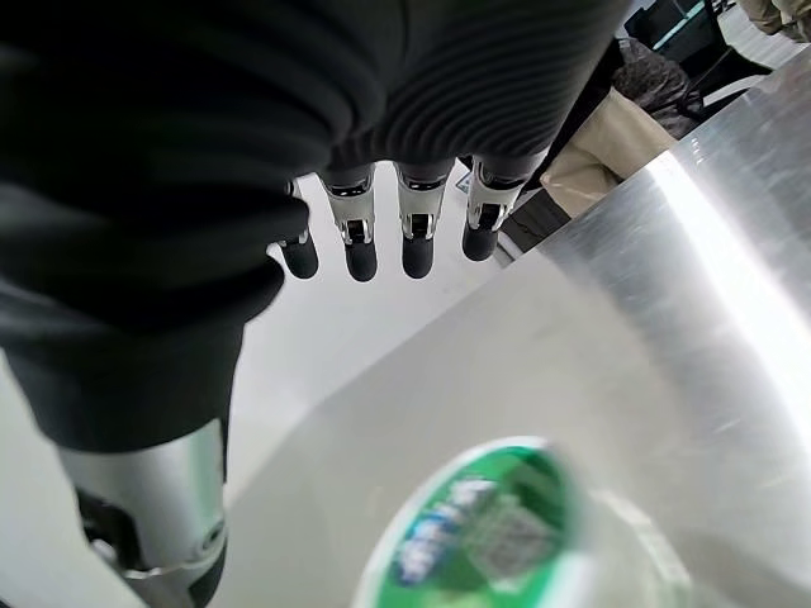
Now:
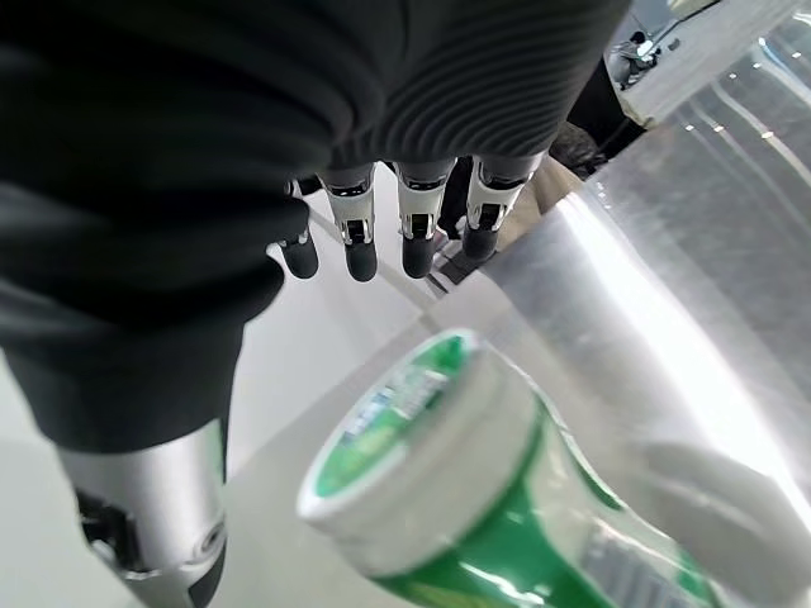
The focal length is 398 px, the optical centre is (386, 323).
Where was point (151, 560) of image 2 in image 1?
on the gripper
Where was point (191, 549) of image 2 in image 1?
on the gripper
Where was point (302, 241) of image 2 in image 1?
on the gripper
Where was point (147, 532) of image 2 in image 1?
on the gripper
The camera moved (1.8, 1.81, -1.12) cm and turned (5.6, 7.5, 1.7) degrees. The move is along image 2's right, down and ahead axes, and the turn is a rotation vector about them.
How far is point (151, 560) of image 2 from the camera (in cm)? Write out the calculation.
Same point in image 1: it moves with the camera, so can't triangulate
Depth by eye ≈ 6.9 cm
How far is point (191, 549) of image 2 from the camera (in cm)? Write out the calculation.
Same point in image 1: it moves with the camera, so can't triangulate
Depth by eye ≈ 7.5 cm
